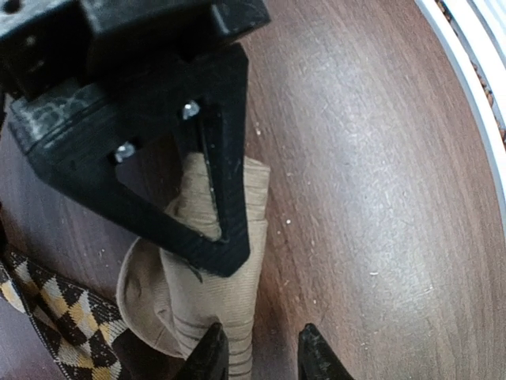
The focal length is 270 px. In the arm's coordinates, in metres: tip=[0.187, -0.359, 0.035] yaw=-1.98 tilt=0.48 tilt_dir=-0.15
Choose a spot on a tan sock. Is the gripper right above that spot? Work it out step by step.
Tan sock: at (156, 310)
Going straight down, the gripper lands at: (270, 311)
Offset right in the picture ≈ -0.055 m
Offset up in the picture ≈ -0.002 m
Picture right, in the arm's axes = (cos(yaw), sin(yaw)) = (cos(-1.98), sin(-1.98)) = (-0.398, -0.917)
Picture up, in the arm's axes = (-sin(yaw), cos(yaw)) = (0.917, -0.398)
Move = offset right × picture right + offset up × picture up = -0.055 × (-0.398, -0.917) + (-0.002) × (0.917, -0.398) = (0.020, 0.051) m
New position = tip + move = (0.187, -0.359) + (0.020, 0.051) = (0.207, -0.308) m
Distance to move = √(0.020² + 0.051²) = 0.055 m
Lined up (within 0.02 m)? 0.055 ≥ 0.02, so no
